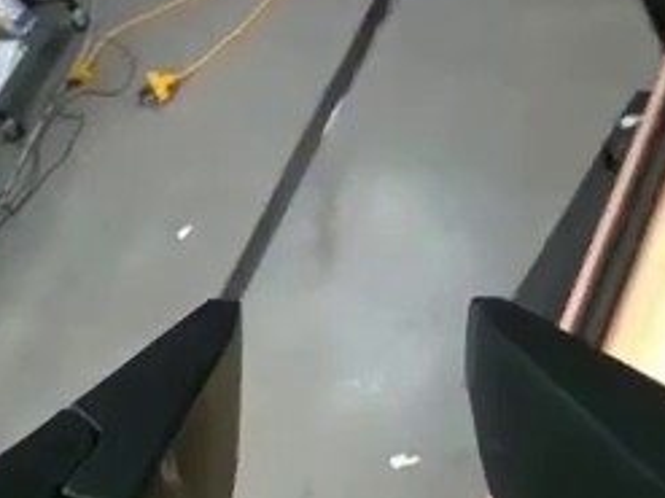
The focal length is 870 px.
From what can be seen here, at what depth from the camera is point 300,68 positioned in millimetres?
2578

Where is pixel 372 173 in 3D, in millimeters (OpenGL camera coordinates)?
(96, 192, -2195)

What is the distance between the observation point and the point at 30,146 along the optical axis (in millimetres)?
3251

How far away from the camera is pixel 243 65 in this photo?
2.75 m

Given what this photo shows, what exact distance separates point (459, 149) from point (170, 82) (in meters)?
1.23

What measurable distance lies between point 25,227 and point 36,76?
0.78m

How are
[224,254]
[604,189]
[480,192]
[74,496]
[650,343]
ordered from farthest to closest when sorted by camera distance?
[224,254], [480,192], [604,189], [650,343], [74,496]

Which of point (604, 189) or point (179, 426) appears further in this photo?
point (604, 189)

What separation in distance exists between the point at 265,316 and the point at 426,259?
43.7 cm

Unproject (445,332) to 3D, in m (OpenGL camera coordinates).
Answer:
(0.231, -0.171, -1.855)

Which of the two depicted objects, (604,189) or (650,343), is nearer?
(650,343)

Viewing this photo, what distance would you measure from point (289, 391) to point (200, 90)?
1.22 m

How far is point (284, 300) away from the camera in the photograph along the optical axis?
214.1 centimetres

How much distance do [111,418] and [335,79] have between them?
7.993 feet

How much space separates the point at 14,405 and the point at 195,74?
1.20 meters

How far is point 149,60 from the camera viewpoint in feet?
10.11

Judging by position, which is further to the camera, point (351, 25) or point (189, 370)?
point (351, 25)

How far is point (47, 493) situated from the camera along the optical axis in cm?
6.1

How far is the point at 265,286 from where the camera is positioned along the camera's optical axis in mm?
2197

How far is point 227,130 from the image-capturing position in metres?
2.62

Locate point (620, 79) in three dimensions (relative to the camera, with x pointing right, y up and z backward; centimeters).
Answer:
(62.9, 37.6, -193.5)

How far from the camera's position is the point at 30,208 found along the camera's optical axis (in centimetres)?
302.2

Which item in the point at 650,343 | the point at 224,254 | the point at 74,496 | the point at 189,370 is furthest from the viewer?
the point at 224,254
